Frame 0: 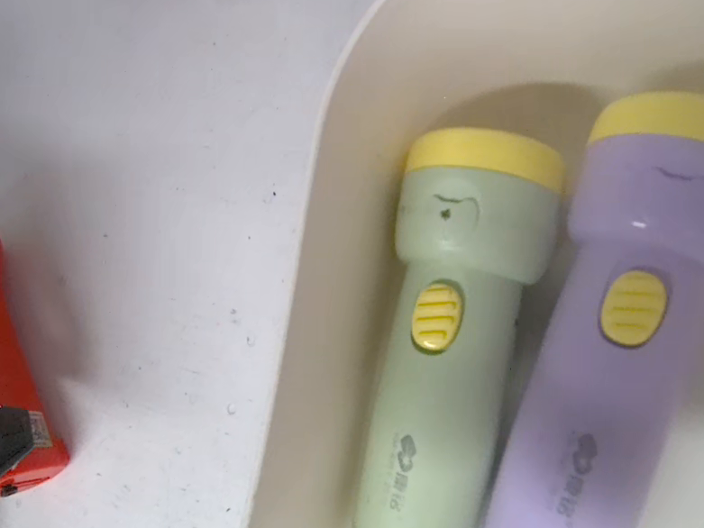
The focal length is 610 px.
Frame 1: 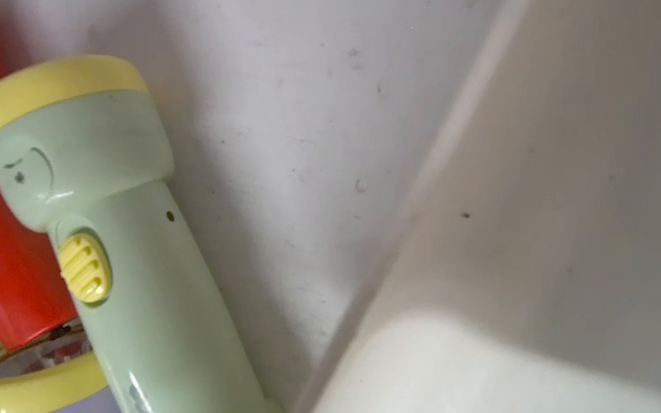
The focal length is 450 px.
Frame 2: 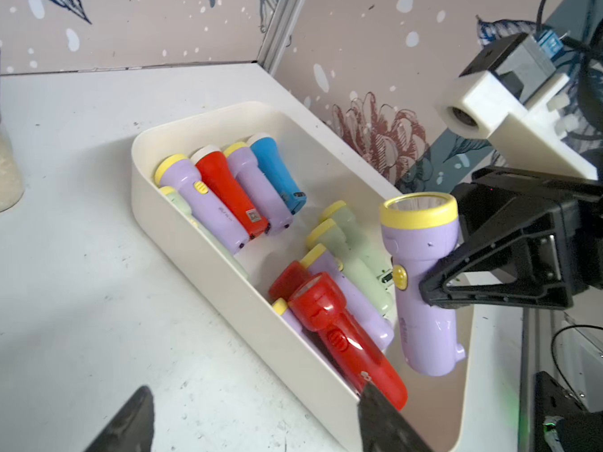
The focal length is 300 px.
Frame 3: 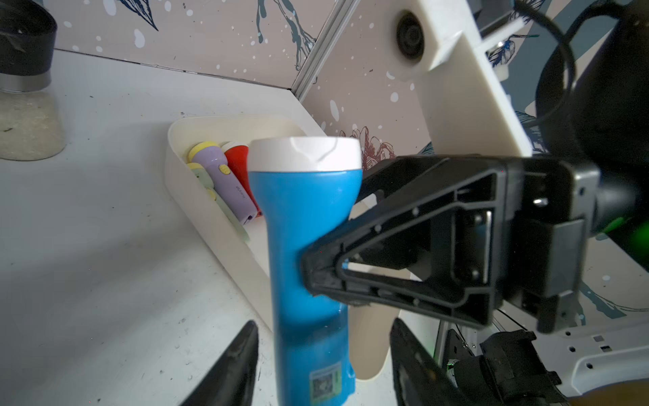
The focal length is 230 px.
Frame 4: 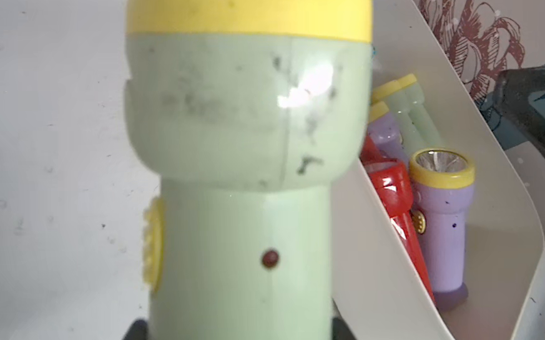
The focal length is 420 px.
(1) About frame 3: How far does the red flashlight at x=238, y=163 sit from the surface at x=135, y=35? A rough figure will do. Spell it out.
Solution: twelve inches
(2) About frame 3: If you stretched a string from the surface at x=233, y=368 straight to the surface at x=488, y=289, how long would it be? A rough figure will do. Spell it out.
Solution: four inches
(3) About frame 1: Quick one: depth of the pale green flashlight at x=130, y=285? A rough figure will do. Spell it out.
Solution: five inches
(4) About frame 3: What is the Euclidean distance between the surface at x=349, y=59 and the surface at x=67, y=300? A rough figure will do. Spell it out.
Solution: twenty-nine inches
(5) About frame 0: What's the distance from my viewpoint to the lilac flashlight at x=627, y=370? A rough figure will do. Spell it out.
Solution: six inches
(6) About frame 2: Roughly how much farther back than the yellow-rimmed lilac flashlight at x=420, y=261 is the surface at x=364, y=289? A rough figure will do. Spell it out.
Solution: six inches
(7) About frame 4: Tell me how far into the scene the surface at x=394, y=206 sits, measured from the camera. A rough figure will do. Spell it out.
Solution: twelve inches
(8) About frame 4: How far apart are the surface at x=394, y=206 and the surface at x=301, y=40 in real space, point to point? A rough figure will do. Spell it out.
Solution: ten inches
